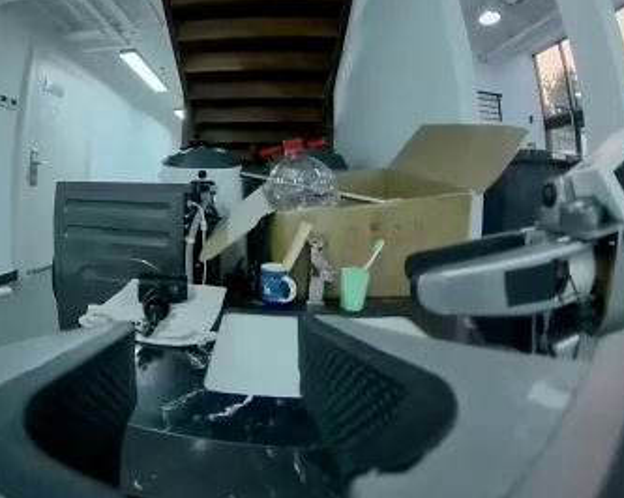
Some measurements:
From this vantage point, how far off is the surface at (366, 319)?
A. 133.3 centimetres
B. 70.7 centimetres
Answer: B.
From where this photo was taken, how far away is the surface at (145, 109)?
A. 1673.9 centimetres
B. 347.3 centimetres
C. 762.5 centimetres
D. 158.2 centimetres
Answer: B.
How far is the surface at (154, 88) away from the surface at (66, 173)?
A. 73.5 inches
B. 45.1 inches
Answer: A.
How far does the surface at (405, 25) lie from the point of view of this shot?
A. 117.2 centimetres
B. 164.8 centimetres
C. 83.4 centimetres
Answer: A.
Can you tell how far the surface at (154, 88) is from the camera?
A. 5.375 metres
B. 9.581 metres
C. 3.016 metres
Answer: C.
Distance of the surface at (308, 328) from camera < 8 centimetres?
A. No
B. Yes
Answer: A.
